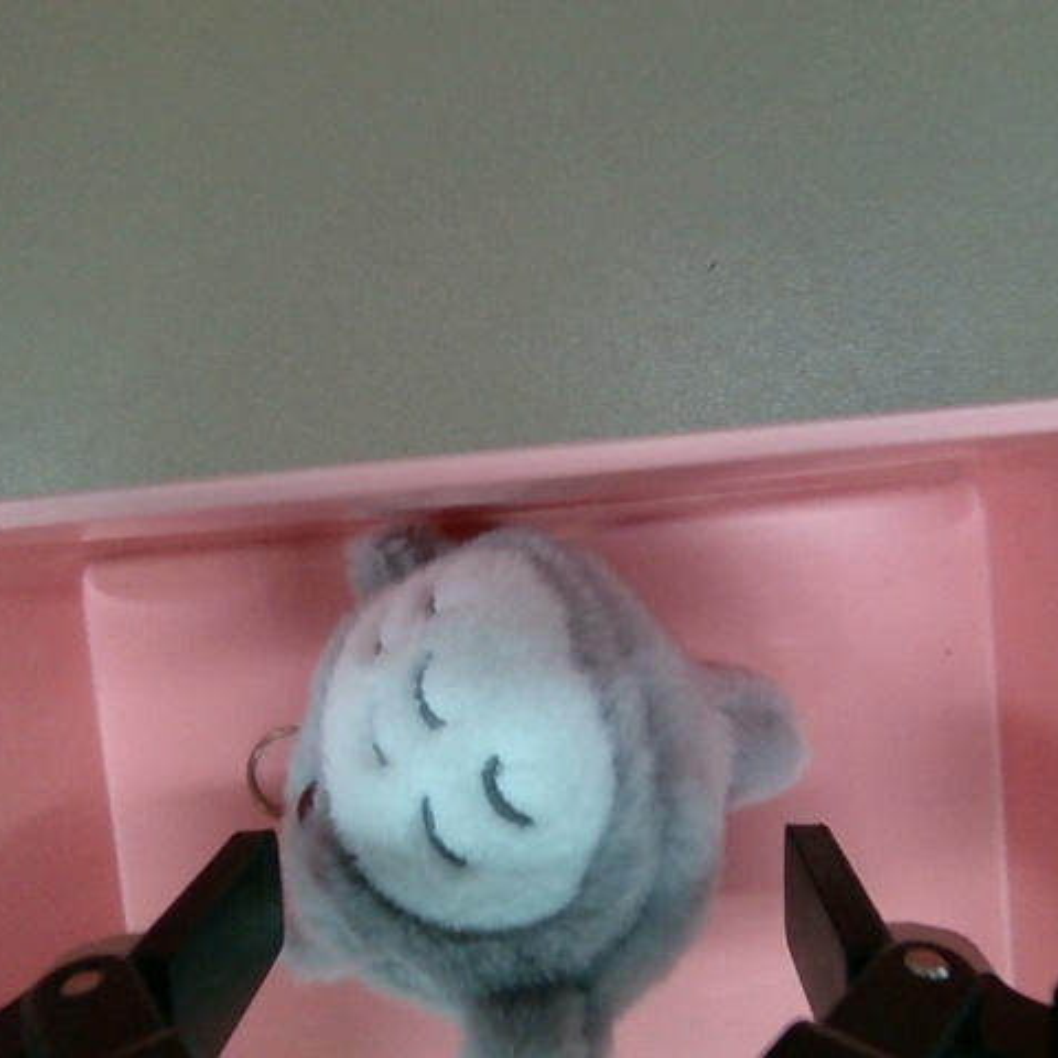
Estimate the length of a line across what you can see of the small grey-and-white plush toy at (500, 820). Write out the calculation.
Real size ≈ 8.1 cm
Opposite edges: (414, 997), (618, 579)
Apparent size = sqrt((618 - 414)^2 + (997 - 579)^2) = 465 px
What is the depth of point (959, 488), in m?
0.193
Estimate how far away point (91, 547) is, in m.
0.203
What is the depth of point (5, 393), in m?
0.209
